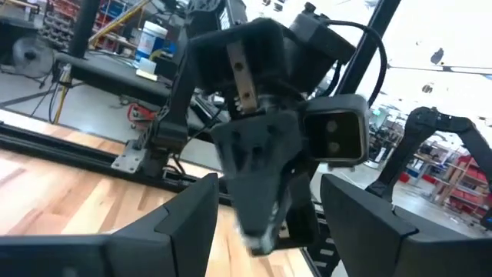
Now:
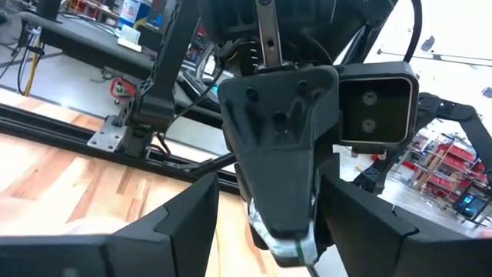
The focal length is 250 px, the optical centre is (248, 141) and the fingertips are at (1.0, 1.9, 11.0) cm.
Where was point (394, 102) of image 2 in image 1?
[349, 129]
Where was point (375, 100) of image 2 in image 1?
[335, 128]
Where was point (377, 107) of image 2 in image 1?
[337, 133]
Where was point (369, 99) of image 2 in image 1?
[330, 127]
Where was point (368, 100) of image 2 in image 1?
[330, 128]
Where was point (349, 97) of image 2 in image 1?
[316, 126]
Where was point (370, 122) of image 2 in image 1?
[335, 144]
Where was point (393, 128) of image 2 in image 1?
[352, 148]
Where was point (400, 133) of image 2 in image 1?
[357, 152]
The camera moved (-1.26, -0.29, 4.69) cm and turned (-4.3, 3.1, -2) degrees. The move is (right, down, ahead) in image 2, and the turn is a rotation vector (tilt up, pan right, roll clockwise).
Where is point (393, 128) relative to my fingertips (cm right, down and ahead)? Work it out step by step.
Match in image 1: (352, 148)
Lens distortion: small
Corrected for the turn = (352, 148) rotated by (4.3, -3.1, 2) degrees = (337, 133)
Disparity in x = 337 - 393 = -56 px
Pixels from centre = 337 - 248 = 89 px
Depth = (focal length * move right - pixels from centre * move ahead) / disparity = (250 * (-1.26) - 89 * 4.69) / (-56) = (-315 - 417.41) / (-56) = -732.41 / (-56) = 13.1 cm
Right of the camera = (x - centre x) * depth / focal length = (393 - 248) * 13.1 / 250 = 7.6 cm
Down from the camera = (y - centre y) * depth / focal length = (128 - 141) * 13.1 / 250 = -0.7 cm
Offset = (right, down, depth) - fingertips = (7.6, -0.7, 13.1) - (1.0, 1.9, 11.0) = (6.6, -2.6, 2.1) cm
Between the fingers? no
